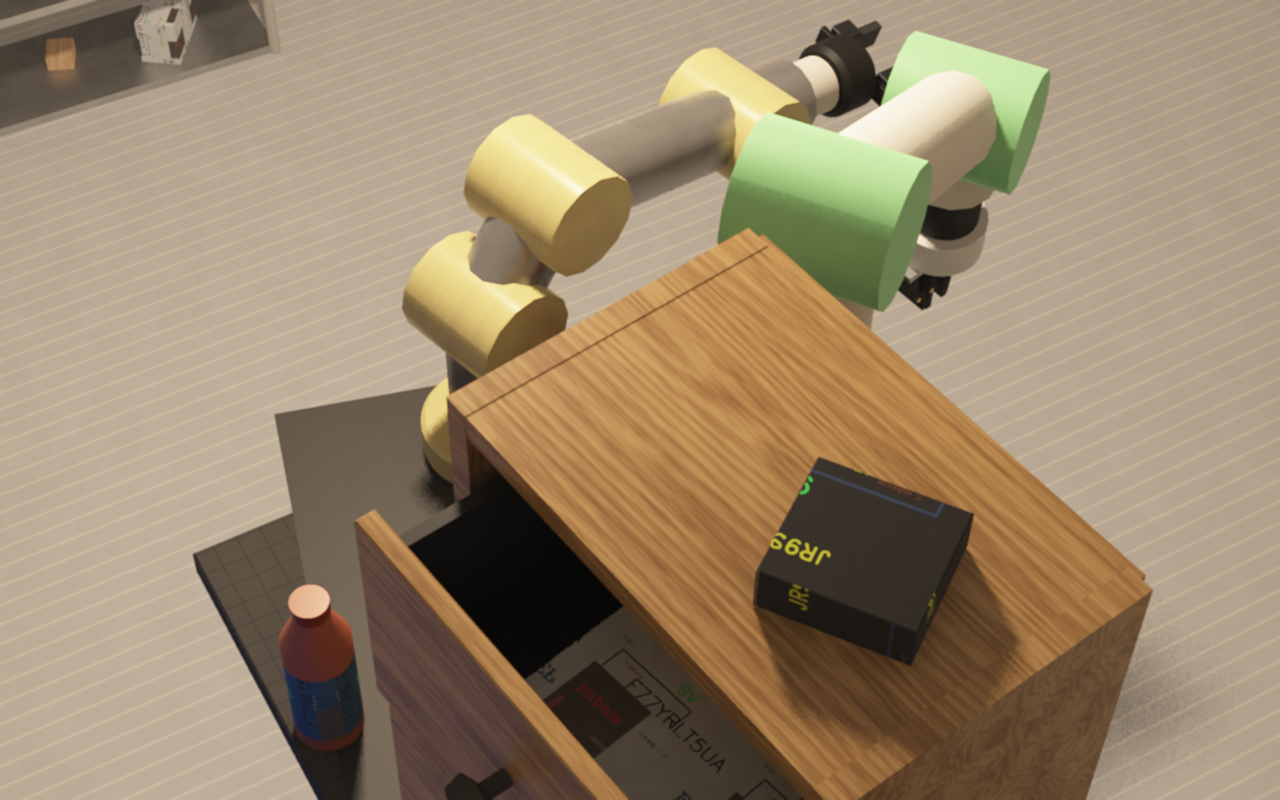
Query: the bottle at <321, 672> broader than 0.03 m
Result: Yes
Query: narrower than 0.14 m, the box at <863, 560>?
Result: Yes
